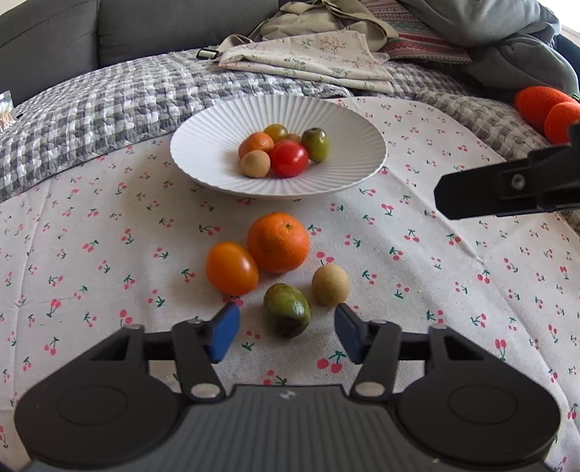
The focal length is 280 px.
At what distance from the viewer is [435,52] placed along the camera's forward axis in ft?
1.627

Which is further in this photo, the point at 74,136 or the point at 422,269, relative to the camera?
the point at 74,136

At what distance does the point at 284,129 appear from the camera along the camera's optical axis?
0.960 feet

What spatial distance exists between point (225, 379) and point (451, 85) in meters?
0.724

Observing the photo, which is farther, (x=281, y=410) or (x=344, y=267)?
(x=344, y=267)

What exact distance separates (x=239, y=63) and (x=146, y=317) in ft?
1.277

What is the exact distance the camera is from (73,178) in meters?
0.276

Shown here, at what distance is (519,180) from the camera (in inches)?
3.13

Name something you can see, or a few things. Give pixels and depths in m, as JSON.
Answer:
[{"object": "tan fruit", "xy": [330, 284], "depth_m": 0.173}, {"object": "orange tomato", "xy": [232, 268], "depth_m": 0.173}, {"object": "green fruit", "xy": [287, 309], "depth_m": 0.157}, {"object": "cherry-print cloth", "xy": [441, 291], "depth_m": 0.188}, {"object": "white plate", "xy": [216, 140], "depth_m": 0.285}]

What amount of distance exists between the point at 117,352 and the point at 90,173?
306 millimetres

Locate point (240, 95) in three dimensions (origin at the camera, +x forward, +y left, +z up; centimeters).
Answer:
(35.9, 6.9, 20.1)

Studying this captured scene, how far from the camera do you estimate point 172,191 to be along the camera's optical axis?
256mm

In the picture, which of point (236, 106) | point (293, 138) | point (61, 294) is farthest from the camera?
point (236, 106)

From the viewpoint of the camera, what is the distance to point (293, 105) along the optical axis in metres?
0.330

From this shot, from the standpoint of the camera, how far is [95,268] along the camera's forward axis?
0.192 m

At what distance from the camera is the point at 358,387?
6.2 centimetres

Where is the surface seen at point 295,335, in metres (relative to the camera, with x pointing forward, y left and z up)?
(0.160, -0.003, -0.059)
